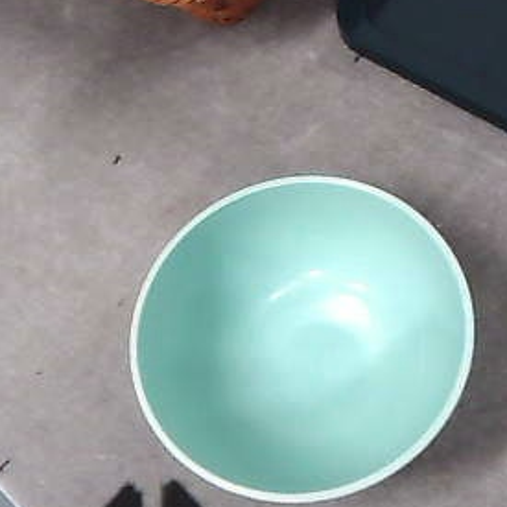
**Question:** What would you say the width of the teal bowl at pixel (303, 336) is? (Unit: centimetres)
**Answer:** 11.7cm

